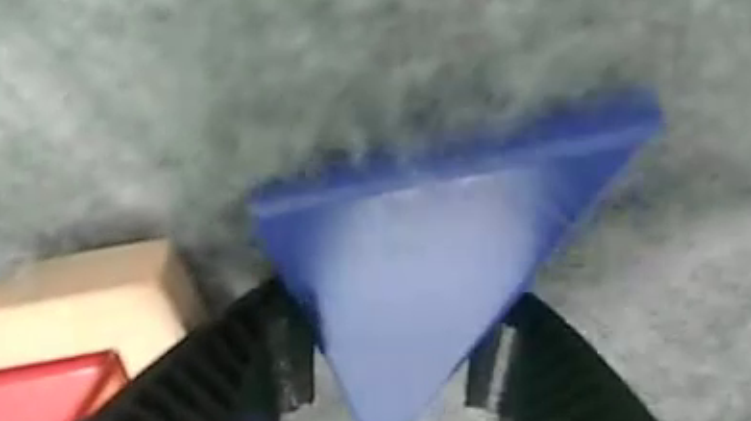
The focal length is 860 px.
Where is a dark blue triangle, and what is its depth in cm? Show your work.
Pixel: (431, 237)
Edges: (315, 321), (656, 131)
Span in pixels = √((656 - 315)² + (321 - 131)²) = 390 px
Actual span ≈ 4.8 cm
Distance = focal length × actual span / span in pixels = 860 × 4.8 / 390 = 10.6 cm
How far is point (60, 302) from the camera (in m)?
0.106
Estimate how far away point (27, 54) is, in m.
0.096
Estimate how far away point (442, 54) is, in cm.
9.7
